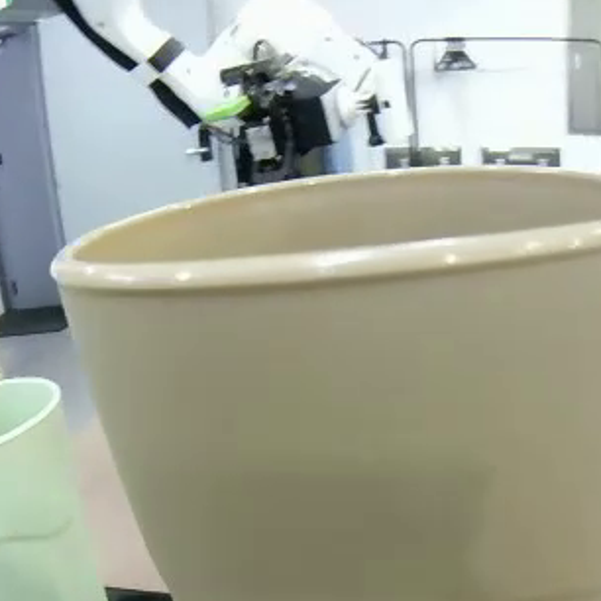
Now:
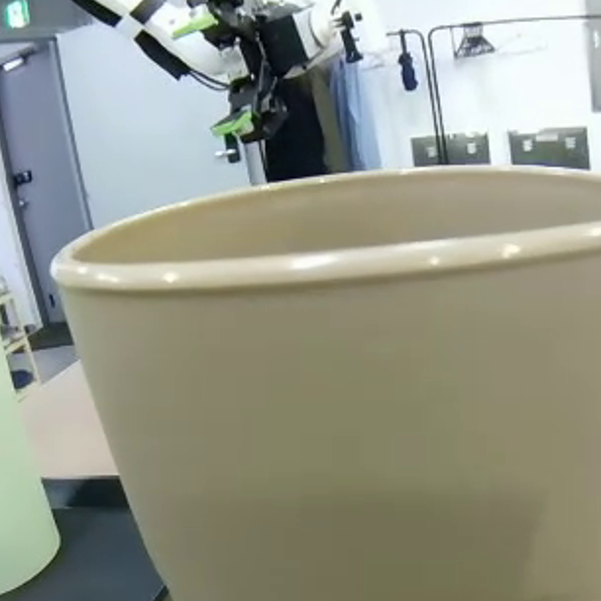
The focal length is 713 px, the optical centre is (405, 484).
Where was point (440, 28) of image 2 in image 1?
[423, 41]
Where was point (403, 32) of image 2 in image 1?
[385, 42]
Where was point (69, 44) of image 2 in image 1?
[49, 31]
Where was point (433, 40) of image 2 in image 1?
[414, 52]
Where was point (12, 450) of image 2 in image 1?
[94, 593]
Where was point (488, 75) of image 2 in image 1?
[466, 91]
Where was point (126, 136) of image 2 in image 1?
[100, 128]
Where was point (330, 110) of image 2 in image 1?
hidden
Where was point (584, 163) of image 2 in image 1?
hidden
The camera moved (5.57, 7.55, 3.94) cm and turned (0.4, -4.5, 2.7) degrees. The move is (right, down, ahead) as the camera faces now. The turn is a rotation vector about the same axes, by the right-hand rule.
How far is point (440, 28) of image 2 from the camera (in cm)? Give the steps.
Same point in image 1: (423, 41)
Lens distortion: too large to triangulate
Depth by eye ≈ 310.4 cm
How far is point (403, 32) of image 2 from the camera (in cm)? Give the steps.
Same point in image 1: (385, 42)
Lens distortion: too large to triangulate
Depth by eye ≈ 309.4 cm
